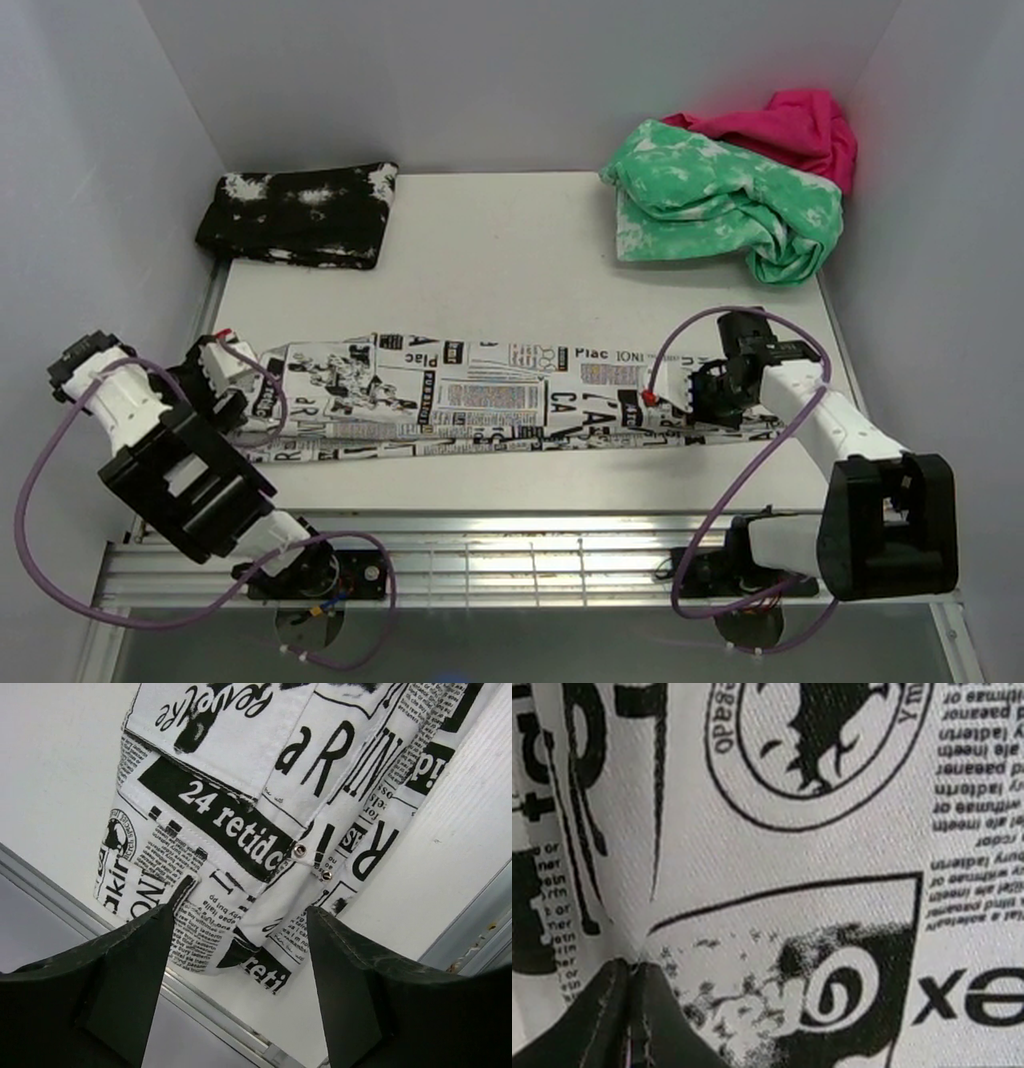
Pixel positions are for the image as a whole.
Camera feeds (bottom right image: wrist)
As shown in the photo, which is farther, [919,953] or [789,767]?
[919,953]

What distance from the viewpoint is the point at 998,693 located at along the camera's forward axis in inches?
5.66

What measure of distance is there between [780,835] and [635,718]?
0.124 ft

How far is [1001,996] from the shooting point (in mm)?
180

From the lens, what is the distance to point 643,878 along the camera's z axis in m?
0.141

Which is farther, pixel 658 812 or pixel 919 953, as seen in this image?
pixel 919 953

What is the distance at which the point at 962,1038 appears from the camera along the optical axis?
0.184m

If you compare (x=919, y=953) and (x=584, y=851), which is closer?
(x=584, y=851)

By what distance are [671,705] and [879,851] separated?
0.054 metres

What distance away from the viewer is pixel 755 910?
6.03 inches

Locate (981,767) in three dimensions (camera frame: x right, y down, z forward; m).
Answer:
(0.041, -0.021, 0.150)

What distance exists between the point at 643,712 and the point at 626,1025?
0.172 feet

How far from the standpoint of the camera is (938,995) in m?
0.176

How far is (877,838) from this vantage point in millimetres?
153

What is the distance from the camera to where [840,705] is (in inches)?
5.38

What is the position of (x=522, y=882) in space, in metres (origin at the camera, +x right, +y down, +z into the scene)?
(-0.054, 0.001, 0.158)

